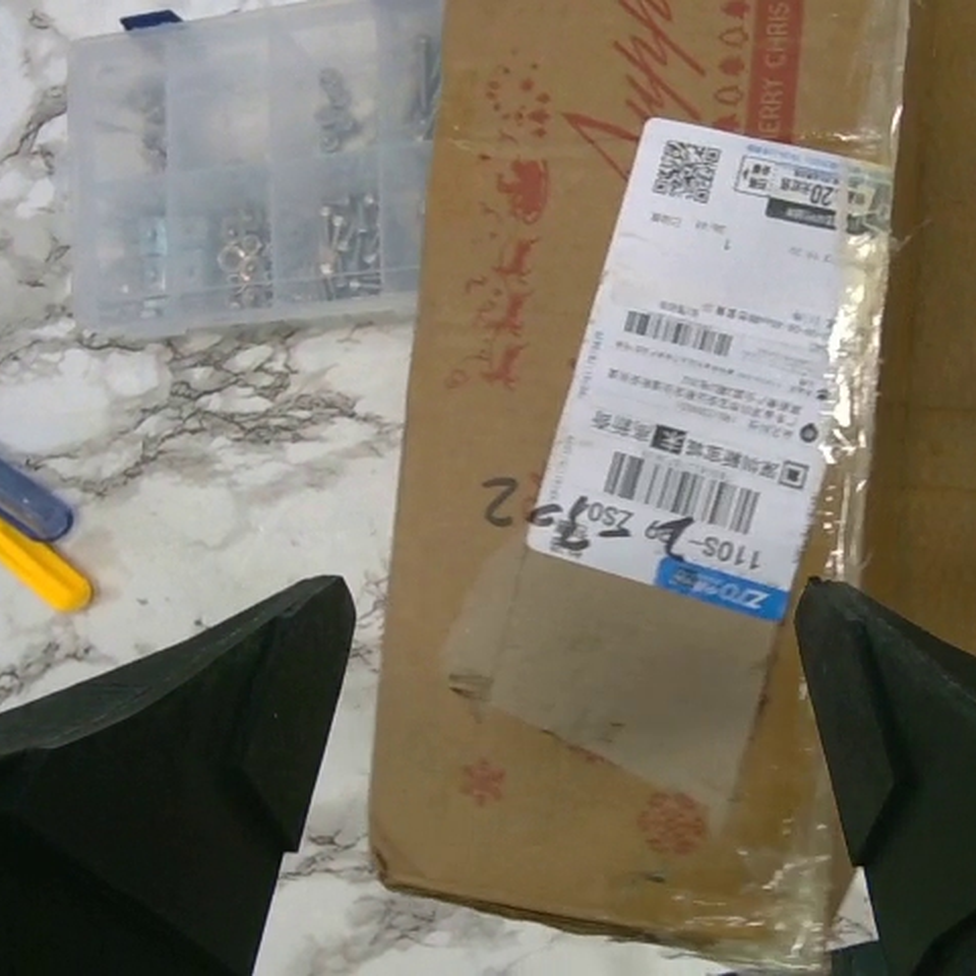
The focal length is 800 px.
### If one arm comes in from the left edge of the photo and another from the right, which arm is farther from the box at column 253, row 151, left or right?
[a] left
[b] right
[b] right

### Which side, right or left, should the arm veer to avoid clipping the box at column 253, row 151?
[a] right
[b] left
[a] right

